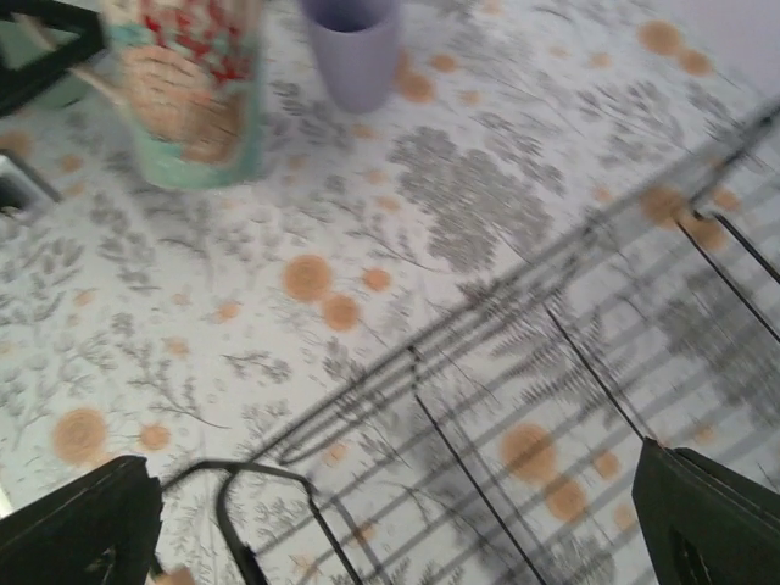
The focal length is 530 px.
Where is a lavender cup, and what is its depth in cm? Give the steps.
Position in the image: (350, 48)
Edges: (316, 56), (397, 56)
Apparent size = 397 - 316 = 81 px
Actual size ≈ 6.3 cm
Distance from the camera = focal length · actual size / apparent size = 530 · 6.3 / 81 = 41.2 cm
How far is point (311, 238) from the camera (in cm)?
43.1
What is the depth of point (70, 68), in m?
0.297
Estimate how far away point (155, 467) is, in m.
0.376
